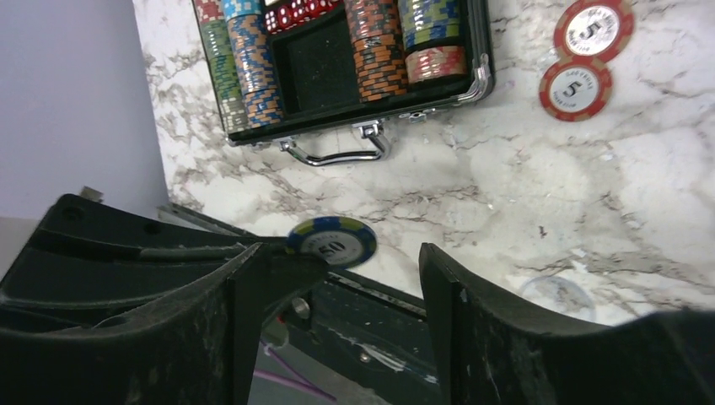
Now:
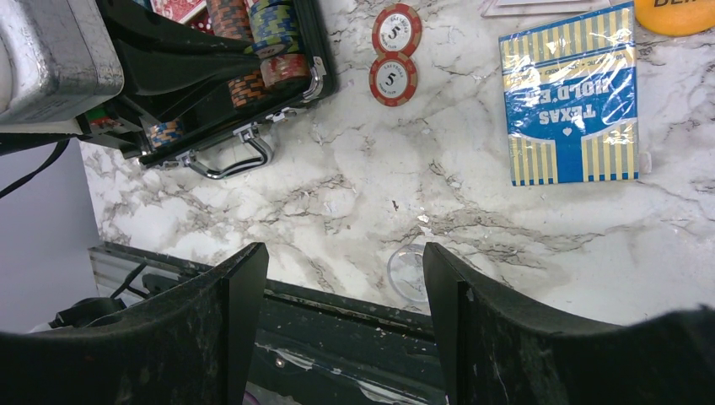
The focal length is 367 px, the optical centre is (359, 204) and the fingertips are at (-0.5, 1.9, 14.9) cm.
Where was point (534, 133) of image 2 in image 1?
out of view
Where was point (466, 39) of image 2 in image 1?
[701, 51]
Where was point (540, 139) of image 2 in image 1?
out of view
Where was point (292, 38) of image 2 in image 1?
[454, 27]
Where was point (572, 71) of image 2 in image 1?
out of view
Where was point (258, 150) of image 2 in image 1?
[376, 146]
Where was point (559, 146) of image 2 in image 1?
out of view
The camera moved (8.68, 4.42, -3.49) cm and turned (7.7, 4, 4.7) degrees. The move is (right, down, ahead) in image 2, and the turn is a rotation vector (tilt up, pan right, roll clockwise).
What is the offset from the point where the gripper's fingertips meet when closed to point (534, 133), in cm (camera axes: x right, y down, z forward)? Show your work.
Same point in image 1: out of view, so can't triangulate
Estimated depth ≈ 21.5 cm
Right of the camera ≈ 10.4 cm
Down from the camera ≈ -4.2 cm
From the fingertips = (right, down, depth) - fingertips = (10.4, -4.2, 21.5) - (-0.5, 1.9, 14.9) = (10.9, -6.1, 6.6) cm
Would the fingertips close on that exact spot? no
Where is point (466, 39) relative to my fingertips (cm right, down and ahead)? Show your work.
Same point in image 1: (701, 51)
Lens distortion: small
Without the rotation = (701, 51) rotated by (-7.7, -4, -4.7) degrees = (632, 90)
Parallax in x = 632 - 466 = 166 px
Pixels from centre = 632 - 359 = 273 px
Depth = (focal length * move right - pixels from centre * move ahead) / parallax = (367 * 8.68 - 273 * (-3.49)) / 166 = (3185.56 - (-952.77)) / 166 = 4138.33 / 166 = 24.9 cm
Right of the camera = (x - centre x) * depth / focal length = (466 - 359) * 24.9 / 367 = 7.3 cm
Down from the camera = (y - centre y) * depth / focal length = (39 - 204) * 24.9 / 367 = -11.2 cm
From the fingertips = (right, down, depth) - fingertips = (7.3, -11.2, 24.9) - (-0.5, 1.9, 14.9) = (7.8, -13.1, 10.0) cm
Would the fingertips close on that exact spot? no
